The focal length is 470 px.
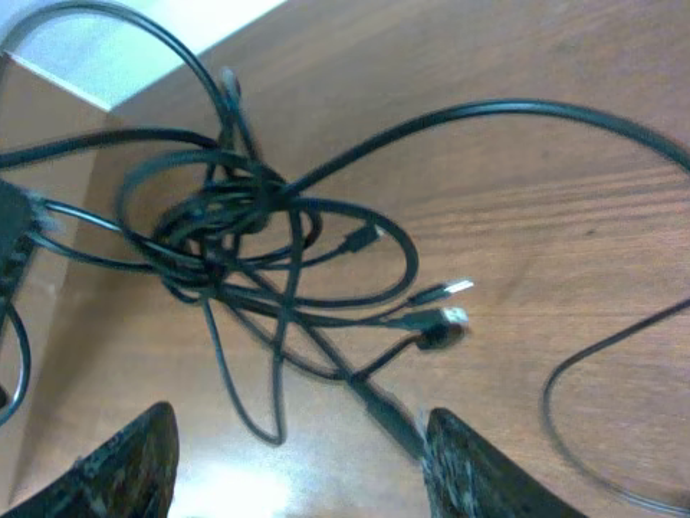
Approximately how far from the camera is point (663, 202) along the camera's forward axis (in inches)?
13.15

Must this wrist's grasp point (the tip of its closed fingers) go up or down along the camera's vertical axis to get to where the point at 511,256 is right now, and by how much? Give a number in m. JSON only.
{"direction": "up", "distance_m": 0.036}

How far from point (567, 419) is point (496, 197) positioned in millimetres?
179

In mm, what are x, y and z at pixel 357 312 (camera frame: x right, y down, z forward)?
(11, 52, 452)

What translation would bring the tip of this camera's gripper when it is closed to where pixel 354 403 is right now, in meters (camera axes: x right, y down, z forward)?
(0.016, 0.096, 0.332)

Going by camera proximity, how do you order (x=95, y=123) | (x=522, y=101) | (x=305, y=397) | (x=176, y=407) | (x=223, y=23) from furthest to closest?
(x=95, y=123), (x=223, y=23), (x=176, y=407), (x=305, y=397), (x=522, y=101)

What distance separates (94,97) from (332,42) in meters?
0.64

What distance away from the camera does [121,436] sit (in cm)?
7.3

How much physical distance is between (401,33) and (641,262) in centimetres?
34.6

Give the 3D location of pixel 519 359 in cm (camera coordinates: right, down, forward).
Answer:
(12.8, 7.4, 35.8)

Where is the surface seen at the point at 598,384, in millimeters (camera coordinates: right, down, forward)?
(167, 84, 324)

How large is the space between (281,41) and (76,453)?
68.7cm

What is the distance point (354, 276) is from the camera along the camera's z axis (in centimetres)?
46.6

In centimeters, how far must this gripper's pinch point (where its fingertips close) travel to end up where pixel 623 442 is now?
29.2

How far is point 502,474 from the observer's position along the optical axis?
0.07 metres

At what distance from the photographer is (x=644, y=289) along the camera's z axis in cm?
32.5

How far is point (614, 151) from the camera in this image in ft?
1.19

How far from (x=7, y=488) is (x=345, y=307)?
758 mm

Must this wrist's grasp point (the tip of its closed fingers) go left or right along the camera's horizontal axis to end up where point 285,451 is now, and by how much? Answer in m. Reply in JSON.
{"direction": "left", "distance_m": 0.050}

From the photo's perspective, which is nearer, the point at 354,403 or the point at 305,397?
the point at 354,403

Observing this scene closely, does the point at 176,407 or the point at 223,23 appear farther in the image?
the point at 223,23

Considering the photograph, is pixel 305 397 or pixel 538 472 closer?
pixel 538 472

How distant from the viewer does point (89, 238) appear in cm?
86.2

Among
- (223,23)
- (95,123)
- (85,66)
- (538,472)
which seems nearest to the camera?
(538,472)

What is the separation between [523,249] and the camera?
1.243ft

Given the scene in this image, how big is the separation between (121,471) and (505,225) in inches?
14.58

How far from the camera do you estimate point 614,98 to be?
1.221ft
